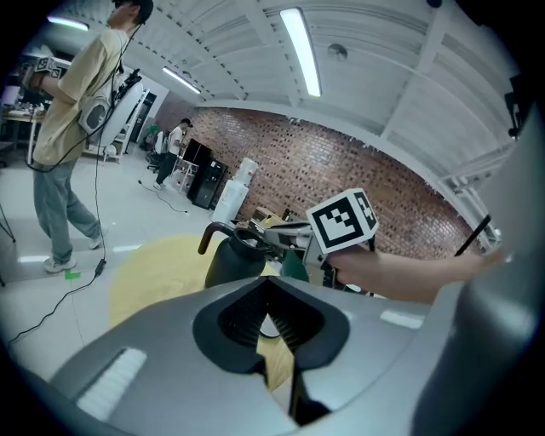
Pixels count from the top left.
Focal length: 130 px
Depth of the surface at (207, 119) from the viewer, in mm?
3004
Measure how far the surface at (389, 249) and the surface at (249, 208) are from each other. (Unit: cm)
249.1
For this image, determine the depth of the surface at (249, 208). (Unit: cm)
243.2
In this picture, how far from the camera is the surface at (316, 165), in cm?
194.6
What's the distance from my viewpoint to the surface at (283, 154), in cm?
216.2
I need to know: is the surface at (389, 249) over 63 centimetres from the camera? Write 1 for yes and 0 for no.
1
